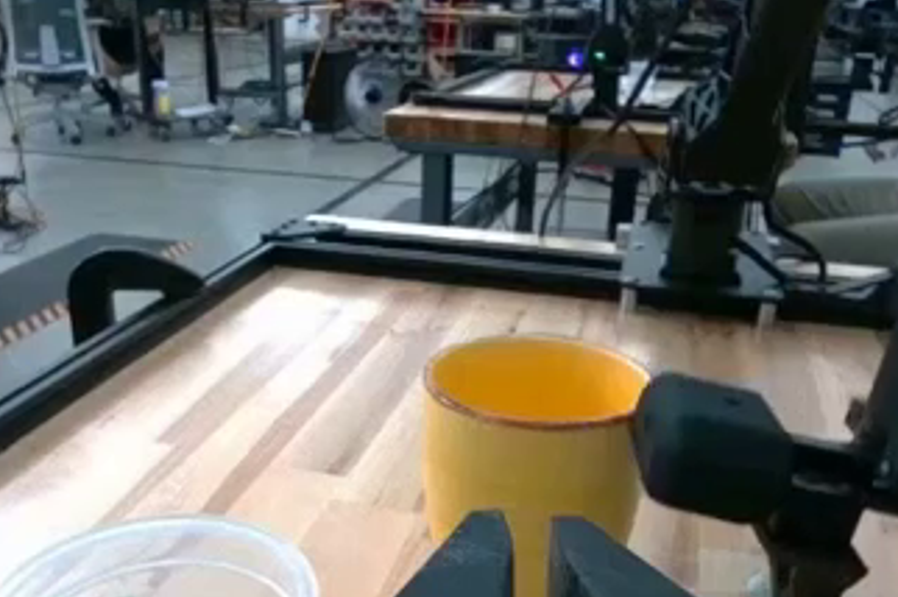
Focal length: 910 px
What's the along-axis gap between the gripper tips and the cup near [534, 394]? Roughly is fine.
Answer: 25 cm
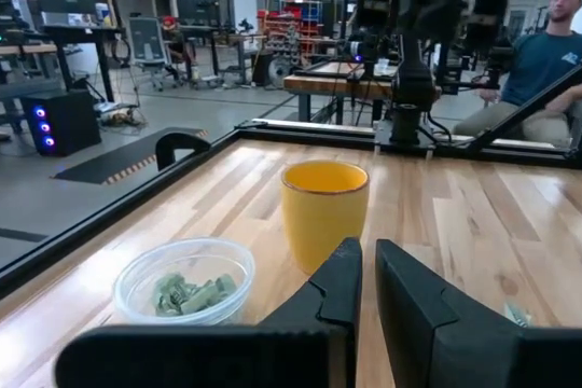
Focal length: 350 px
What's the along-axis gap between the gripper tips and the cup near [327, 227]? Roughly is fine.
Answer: 20 cm
